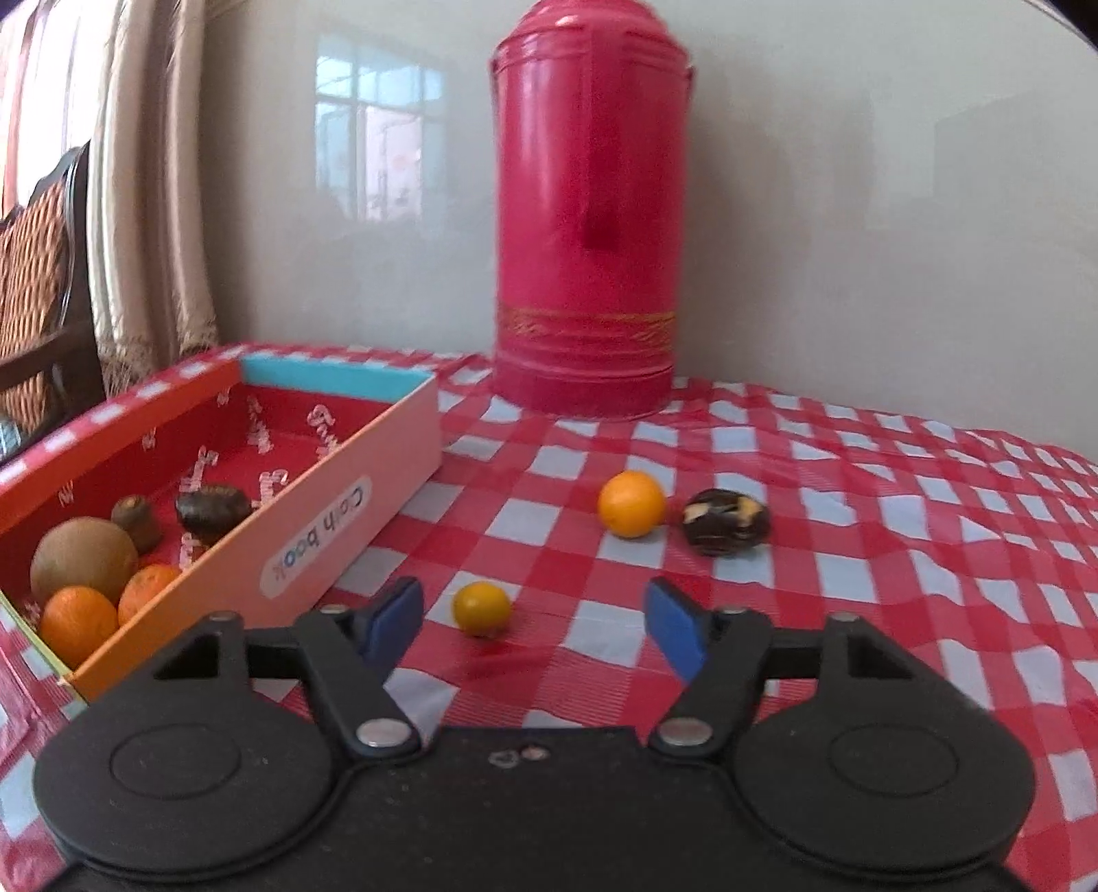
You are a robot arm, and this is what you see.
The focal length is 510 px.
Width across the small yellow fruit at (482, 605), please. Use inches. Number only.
0.9
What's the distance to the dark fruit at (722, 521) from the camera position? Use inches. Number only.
8.6
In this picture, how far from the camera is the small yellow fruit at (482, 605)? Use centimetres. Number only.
18.6
